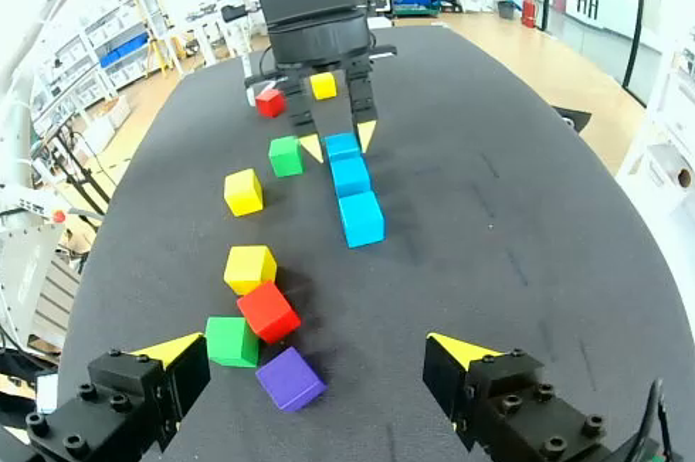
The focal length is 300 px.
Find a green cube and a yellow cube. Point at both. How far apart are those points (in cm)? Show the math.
Green cube: at (230, 339), depth ~ 18.4 cm
Yellow cube: at (243, 194), depth ~ 27.2 cm
Offset across the image ~ 10.8 cm
Depth offset = 27.2 - 18.4 = 8.8 cm
Distance = sqrt(offset across the image**2 + depth offset**2) = sqrt(10.8**2 + 8.8**2) = 13.9 cm
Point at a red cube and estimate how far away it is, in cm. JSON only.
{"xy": [271, 318], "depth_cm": 19.0}
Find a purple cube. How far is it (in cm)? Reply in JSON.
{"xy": [287, 379], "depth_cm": 16.3}
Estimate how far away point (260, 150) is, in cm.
35.2
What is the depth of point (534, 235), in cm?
22.1
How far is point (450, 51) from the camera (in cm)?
46.7
